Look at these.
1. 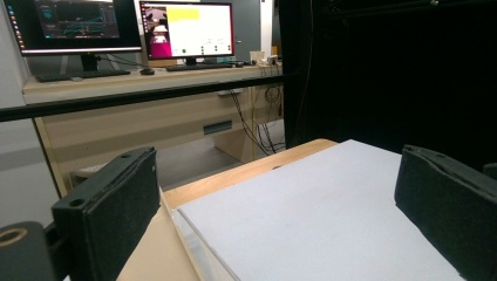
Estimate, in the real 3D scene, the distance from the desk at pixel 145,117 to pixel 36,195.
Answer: Approximately 61 centimetres
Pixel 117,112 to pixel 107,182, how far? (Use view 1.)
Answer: Approximately 139 centimetres
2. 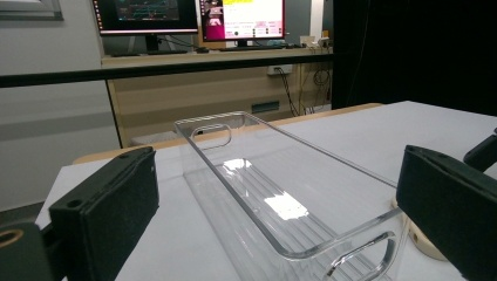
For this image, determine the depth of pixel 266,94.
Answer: Approximately 169 centimetres
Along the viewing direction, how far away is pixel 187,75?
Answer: Approximately 143 centimetres
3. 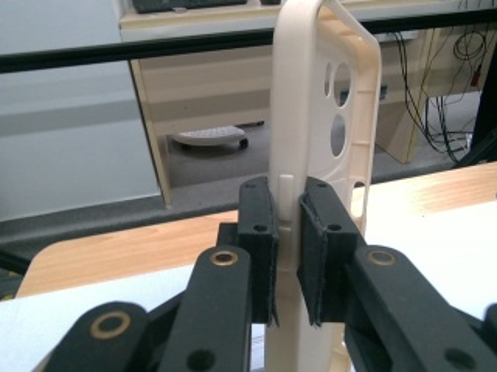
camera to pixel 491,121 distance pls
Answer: Approximately 131 centimetres
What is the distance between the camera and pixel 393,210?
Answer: Approximately 39 centimetres
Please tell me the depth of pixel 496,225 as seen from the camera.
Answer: Approximately 33 centimetres
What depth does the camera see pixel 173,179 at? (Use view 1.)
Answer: Approximately 182 centimetres
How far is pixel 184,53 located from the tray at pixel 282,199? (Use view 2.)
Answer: Approximately 150 centimetres
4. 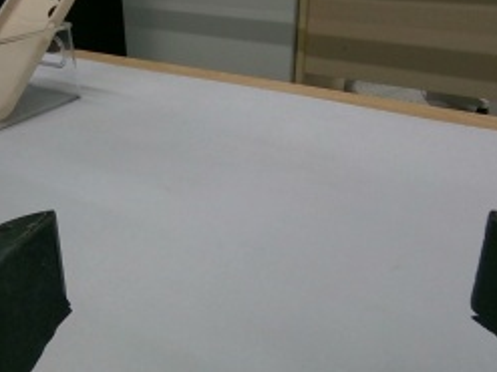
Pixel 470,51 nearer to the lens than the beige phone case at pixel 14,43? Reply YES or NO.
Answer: NO
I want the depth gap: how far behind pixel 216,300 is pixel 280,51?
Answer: Approximately 132 centimetres
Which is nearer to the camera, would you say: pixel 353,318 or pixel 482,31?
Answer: Pixel 353,318
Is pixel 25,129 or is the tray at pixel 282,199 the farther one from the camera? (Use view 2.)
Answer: Pixel 25,129
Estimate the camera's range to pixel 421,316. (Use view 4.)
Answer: Approximately 20 centimetres
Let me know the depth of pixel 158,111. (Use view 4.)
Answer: Approximately 42 centimetres
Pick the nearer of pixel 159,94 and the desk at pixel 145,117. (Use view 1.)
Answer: Pixel 159,94
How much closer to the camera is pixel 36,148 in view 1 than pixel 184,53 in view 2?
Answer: 46 centimetres
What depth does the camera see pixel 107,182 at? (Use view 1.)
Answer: Approximately 7 centimetres
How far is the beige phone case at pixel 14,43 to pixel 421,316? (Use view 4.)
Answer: Approximately 39 centimetres
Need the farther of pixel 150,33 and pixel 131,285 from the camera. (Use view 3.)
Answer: Pixel 150,33
